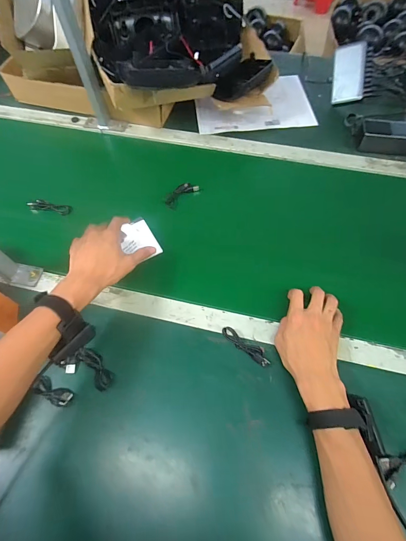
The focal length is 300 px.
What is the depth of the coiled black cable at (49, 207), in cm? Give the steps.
Edge pixels: (26, 204), (72, 210)
True size: about 9.9 cm
Size in the image = sqrt((72 - 26)^2 + (210 - 204)^2) = 46 px
Distance = focal length * true size / size in the image = 300 * 9.9 / 46 = 64.6 cm
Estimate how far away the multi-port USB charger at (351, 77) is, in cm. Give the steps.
Edge pixels: (351, 43), (347, 102)
True size: about 14.7 cm
Size in the image = sqrt((351 - 347)^2 + (102 - 43)^2) = 59 px
Distance = focal length * true size / size in the image = 300 * 14.7 / 59 = 74.7 cm
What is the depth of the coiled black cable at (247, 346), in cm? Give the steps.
Edge pixels: (223, 328), (270, 364)
True size: about 9.6 cm
Size in the image = sqrt((270 - 223)^2 + (364 - 328)^2) = 59 px
Distance = focal length * true size / size in the image = 300 * 9.6 / 59 = 48.8 cm
